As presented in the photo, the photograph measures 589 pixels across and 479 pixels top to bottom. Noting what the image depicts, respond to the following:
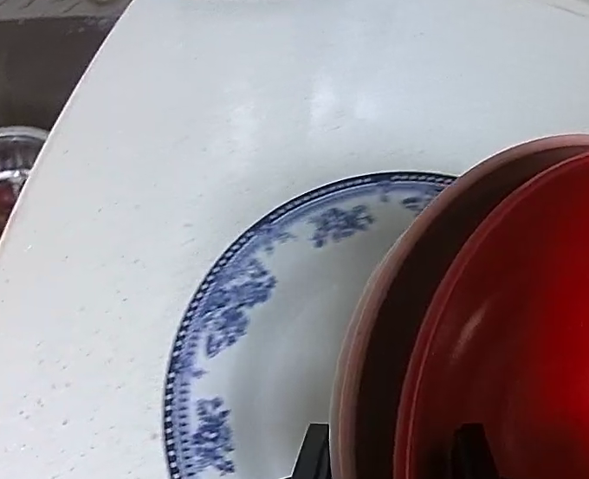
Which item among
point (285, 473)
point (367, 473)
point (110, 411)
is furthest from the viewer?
point (110, 411)

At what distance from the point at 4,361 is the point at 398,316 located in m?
0.209

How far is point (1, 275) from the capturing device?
0.242 m

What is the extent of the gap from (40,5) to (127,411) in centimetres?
34.4

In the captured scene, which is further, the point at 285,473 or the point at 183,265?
the point at 183,265

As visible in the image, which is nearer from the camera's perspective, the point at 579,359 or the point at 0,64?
the point at 579,359

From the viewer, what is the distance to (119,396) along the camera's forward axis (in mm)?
214

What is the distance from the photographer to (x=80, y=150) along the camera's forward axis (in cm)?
27.9

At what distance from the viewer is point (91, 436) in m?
0.205

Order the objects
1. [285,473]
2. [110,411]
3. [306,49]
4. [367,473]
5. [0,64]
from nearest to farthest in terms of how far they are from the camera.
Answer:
1. [367,473]
2. [285,473]
3. [110,411]
4. [306,49]
5. [0,64]

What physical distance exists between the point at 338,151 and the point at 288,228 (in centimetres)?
7.2

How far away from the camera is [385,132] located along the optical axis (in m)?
0.285

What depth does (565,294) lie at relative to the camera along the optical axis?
0.122m

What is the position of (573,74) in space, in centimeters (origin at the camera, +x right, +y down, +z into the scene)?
(18.8, -12.1, 32.2)

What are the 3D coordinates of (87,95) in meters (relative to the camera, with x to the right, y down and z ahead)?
(-0.128, -0.089, 0.300)

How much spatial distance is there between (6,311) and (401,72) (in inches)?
10.11

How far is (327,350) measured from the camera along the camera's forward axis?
214mm

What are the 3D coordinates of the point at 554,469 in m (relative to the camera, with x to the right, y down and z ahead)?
(0.068, 0.061, 0.119)

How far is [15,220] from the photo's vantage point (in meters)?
0.257

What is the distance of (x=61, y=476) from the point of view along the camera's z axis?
0.641ft

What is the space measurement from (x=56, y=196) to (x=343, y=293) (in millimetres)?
161

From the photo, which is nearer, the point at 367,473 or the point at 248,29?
the point at 367,473

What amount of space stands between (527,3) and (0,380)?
16.88 inches
